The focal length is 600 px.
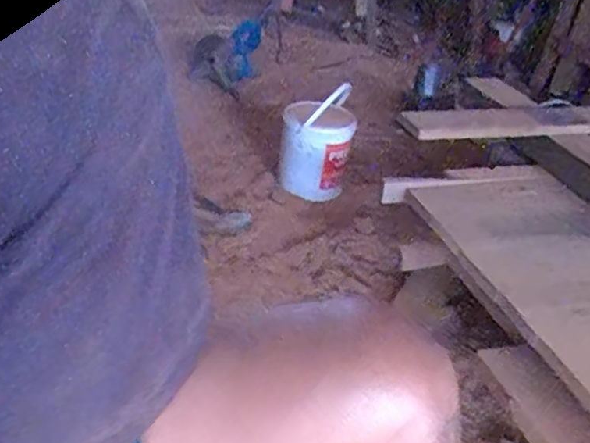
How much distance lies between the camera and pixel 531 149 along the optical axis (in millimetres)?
1169

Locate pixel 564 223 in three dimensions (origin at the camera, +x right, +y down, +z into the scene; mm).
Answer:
(465, 4, 1039)

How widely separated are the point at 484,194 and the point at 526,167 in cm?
11.4

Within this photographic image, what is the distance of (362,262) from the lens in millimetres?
1210

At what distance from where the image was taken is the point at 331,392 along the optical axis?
323mm

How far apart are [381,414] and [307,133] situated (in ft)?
3.425

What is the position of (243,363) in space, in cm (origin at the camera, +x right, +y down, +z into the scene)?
(-3.0, 8.3, 35.1)

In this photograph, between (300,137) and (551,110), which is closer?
(551,110)

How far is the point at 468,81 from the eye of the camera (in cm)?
154.1

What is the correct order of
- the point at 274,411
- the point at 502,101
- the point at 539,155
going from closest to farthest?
the point at 274,411 → the point at 539,155 → the point at 502,101

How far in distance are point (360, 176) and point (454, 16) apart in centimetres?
63.9

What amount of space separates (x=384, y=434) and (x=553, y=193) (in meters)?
0.837

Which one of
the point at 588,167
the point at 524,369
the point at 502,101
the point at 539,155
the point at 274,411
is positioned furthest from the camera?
the point at 502,101

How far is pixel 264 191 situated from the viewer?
1.376m

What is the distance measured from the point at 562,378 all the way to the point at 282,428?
528 millimetres

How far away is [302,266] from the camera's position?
1.175 m

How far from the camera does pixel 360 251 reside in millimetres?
1228

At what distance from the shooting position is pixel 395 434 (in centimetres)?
32.4

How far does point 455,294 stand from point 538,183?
26.1 cm

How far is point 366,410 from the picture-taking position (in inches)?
12.49

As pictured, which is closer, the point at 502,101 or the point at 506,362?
the point at 506,362

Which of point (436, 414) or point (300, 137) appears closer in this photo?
point (436, 414)

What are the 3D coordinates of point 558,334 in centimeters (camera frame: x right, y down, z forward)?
(40.6, 17.4, 92.8)
